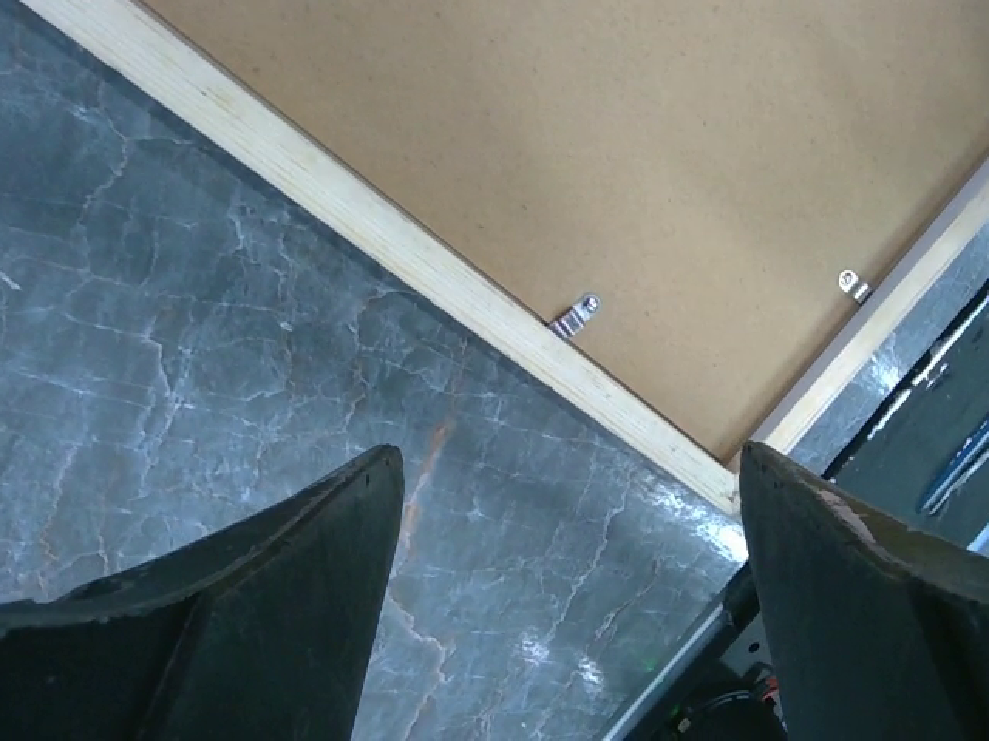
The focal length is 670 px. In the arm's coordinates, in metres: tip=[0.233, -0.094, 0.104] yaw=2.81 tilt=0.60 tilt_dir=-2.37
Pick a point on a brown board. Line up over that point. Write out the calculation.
Brown board: at (672, 155)
Spot straight below the gripper: (498, 351)
Offset right in the picture: about 0.065 m
Offset up in the picture: about 0.060 m
Picture right, in the arm's axes = (cos(yaw), sin(yaw)) = (cos(2.81), sin(2.81)) = (-0.946, 0.326)
Picture up, in the arm's axes = (-sin(yaw), cos(yaw)) = (-0.326, -0.946)
Move = offset right * picture right + offset up * picture up = 0.065 * (-0.946, 0.326) + 0.060 * (-0.326, -0.946) = (-0.081, -0.036) m
Target = tip + move = (0.233, -0.094) + (-0.081, -0.036) = (0.152, -0.130) m
Length of the move = sqrt((-0.081)^2 + (-0.036)^2) = 0.089 m
Lined up already (within 0.02 m)? 0.089 >= 0.02, so no
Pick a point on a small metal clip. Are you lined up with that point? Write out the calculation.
Small metal clip: at (567, 324)
Spot straight below the gripper: (498, 351)
Offset right in the picture: about 0.026 m
Offset up in the picture: about 0.005 m
Picture right, in the arm's axes = (cos(yaw), sin(yaw)) = (cos(2.81), sin(2.81)) = (-0.946, 0.326)
Picture up, in the arm's axes = (-sin(yaw), cos(yaw)) = (-0.326, -0.946)
Move = offset right * picture right + offset up * picture up = 0.026 * (-0.946, 0.326) + 0.005 * (-0.326, -0.946) = (-0.026, 0.004) m
Target = tip + move = (0.233, -0.094) + (-0.026, 0.004) = (0.207, -0.090) m
Length of the move = sqrt((-0.026)^2 + 0.004^2) = 0.026 m
Lined up (within 0.02 m)? 0.026 >= 0.02, so no
